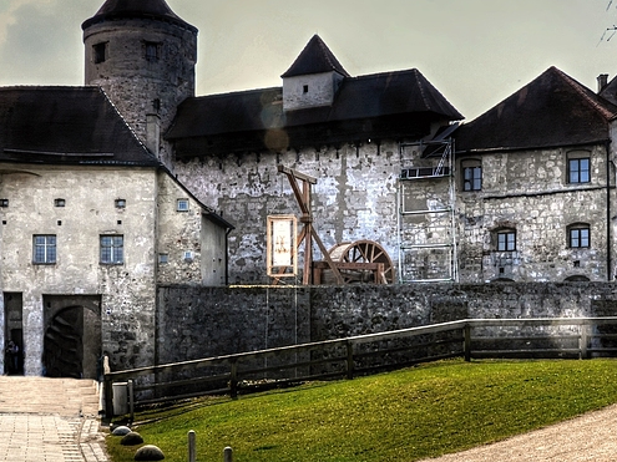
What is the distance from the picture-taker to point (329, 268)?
4071 centimetres

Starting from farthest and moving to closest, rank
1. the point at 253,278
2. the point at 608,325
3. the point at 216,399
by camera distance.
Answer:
the point at 253,278 > the point at 608,325 > the point at 216,399

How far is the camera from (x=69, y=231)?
39.5 metres

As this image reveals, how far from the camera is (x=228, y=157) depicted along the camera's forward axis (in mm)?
47937

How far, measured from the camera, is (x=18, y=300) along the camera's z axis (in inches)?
1544

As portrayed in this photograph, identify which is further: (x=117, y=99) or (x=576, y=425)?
(x=117, y=99)

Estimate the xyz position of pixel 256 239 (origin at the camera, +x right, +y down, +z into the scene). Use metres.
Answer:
(-2.21, 0.36, 46.48)

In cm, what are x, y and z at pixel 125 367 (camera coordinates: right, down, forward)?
(-633, 473, 3811)

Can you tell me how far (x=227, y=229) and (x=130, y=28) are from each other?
419 inches

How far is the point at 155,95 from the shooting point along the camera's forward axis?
163 feet

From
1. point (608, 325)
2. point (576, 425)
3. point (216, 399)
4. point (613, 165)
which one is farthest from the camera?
point (613, 165)

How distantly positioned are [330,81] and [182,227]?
11673 millimetres

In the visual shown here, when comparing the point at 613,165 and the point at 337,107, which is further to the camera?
the point at 337,107

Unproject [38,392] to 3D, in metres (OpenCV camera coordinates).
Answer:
(-7.19, 4.30, 29.31)

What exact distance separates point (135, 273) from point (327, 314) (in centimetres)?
807

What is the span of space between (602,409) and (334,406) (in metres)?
5.28

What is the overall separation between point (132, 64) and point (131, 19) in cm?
207

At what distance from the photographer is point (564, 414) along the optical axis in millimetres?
16294

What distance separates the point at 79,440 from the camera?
19.8 metres

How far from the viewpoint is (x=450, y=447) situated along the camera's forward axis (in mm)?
15385

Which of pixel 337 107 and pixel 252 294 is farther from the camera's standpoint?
pixel 337 107

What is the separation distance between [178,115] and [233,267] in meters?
8.21

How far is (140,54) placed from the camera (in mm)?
49317
